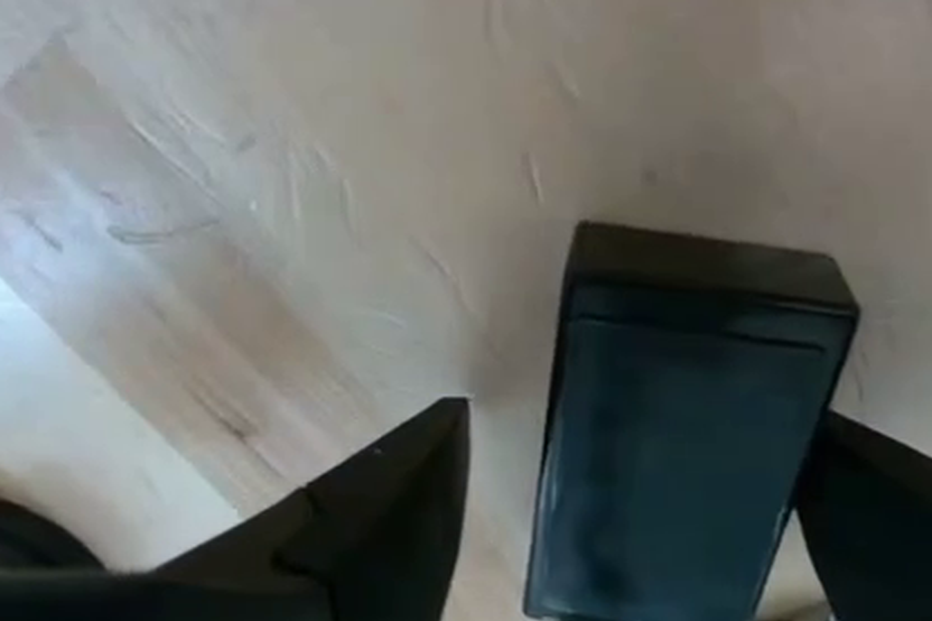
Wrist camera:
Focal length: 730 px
How far is the fingertip position from the black box at (x=691, y=438)?
Answer: 2.3 cm.
